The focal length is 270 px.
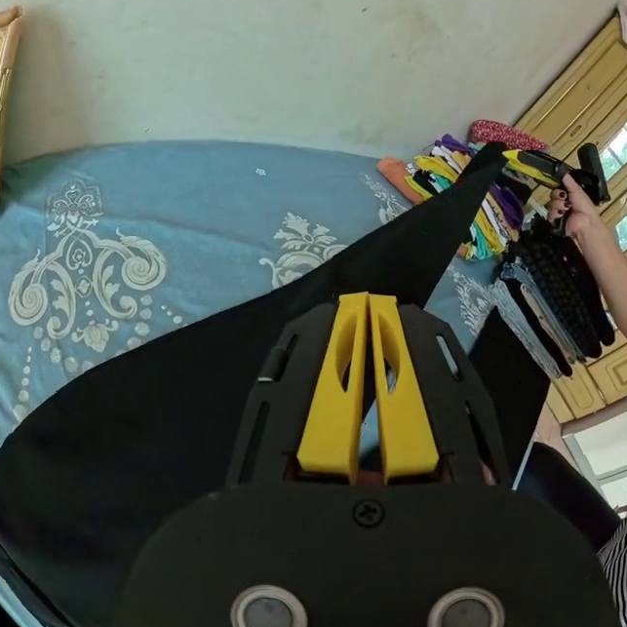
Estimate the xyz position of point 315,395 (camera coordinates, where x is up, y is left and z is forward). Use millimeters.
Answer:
(-24, 0, 80)

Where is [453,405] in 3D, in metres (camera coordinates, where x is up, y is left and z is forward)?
(-0.027, -0.039, 0.069)

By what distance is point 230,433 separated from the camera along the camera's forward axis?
0.798 ft

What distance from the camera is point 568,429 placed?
1088 mm

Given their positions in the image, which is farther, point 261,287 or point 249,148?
point 249,148

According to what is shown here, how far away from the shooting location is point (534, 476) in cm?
35.0

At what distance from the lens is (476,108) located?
749mm

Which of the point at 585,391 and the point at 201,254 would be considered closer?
the point at 201,254

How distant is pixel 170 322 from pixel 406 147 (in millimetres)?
902

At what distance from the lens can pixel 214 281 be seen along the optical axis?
1.106 feet

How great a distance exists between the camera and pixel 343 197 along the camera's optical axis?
563mm

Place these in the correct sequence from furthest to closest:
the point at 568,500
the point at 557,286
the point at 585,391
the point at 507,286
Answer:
the point at 585,391, the point at 507,286, the point at 557,286, the point at 568,500

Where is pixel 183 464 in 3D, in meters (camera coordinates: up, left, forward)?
(-0.129, 0.119, 0.210)

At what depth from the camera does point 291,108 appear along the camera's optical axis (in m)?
0.516

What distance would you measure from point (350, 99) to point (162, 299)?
2.053ft

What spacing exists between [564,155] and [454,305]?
1.141 m

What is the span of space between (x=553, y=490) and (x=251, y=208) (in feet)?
2.453

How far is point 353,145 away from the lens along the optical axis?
0.704 m

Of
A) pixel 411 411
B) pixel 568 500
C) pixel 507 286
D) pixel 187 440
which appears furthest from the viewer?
pixel 507 286

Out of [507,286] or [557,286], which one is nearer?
[557,286]

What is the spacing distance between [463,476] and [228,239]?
0.389 metres

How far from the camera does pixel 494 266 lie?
71.7cm
